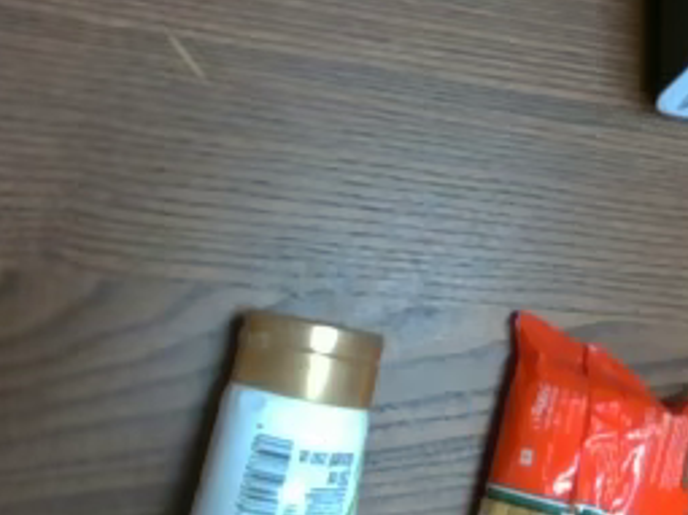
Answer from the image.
Using depth, how far is point (454, 249) from point (478, 138)? -> 4.7 cm
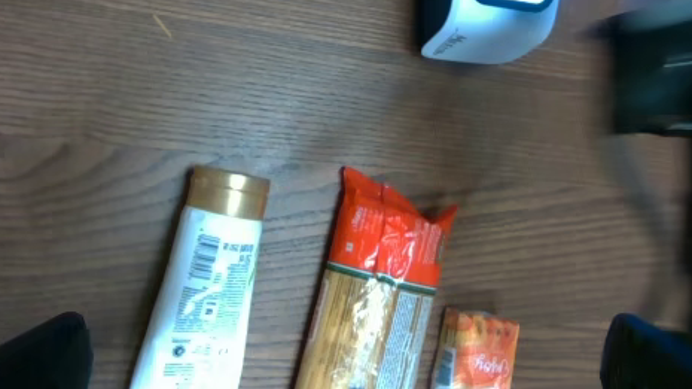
Using depth, how far is point (524, 130) from point (103, 197)? -> 33.3 cm
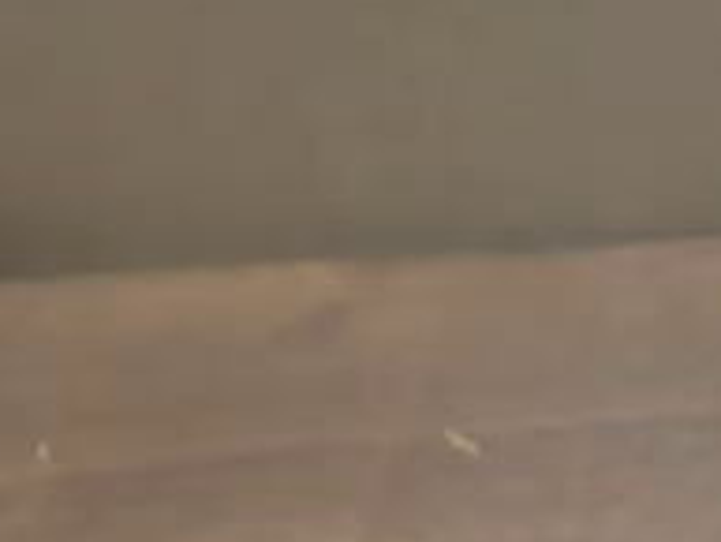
Using depth, how far is point (72, 472) from point (248, 46)? -> 22.8 cm
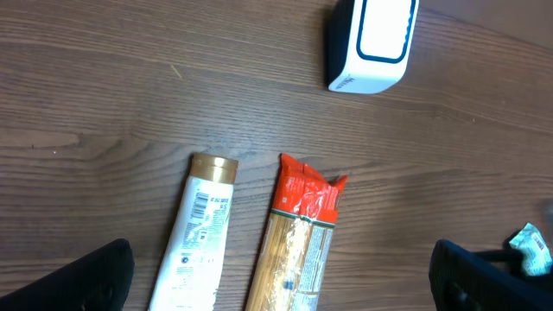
Using depth, how far is point (106, 80) from point (407, 118)? -> 40.5 cm
